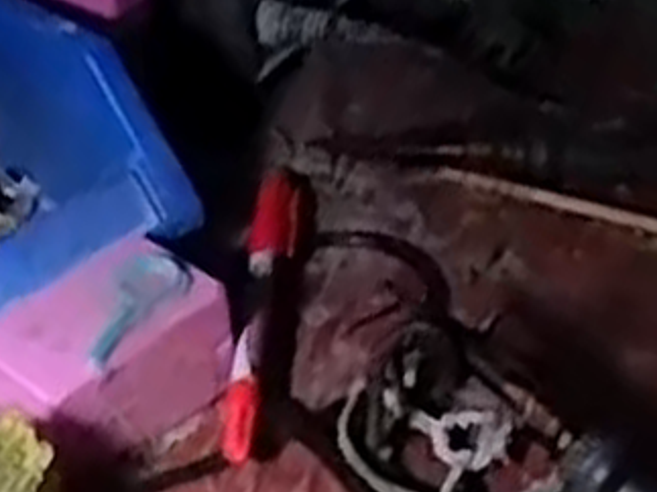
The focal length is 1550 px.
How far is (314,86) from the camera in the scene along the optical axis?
59.5 centimetres

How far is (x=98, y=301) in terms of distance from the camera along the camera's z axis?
1.529 ft

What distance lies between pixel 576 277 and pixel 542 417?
12.4 cm

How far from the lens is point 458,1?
2.178 ft

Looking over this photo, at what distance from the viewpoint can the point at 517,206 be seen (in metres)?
0.555

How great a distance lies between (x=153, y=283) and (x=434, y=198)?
0.446ft

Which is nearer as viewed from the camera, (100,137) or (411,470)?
(411,470)

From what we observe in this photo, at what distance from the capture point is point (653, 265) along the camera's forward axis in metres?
0.526

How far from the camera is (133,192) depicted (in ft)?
1.647

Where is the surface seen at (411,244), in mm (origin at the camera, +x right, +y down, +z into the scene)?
(28, 0, 540)

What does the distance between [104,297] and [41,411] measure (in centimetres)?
5.0

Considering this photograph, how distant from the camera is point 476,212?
552mm

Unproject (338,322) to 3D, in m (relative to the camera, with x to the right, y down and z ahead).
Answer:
(0.003, 0.025, 0.510)

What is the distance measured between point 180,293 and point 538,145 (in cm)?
15.3

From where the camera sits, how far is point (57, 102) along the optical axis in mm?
530

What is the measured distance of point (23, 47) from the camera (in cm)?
53.1

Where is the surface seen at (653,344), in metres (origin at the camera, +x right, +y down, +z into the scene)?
(0.098, 0.030, 0.482)

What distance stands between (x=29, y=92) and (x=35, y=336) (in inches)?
4.85

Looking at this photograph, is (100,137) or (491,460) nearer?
(491,460)

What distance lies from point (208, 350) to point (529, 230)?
0.144m
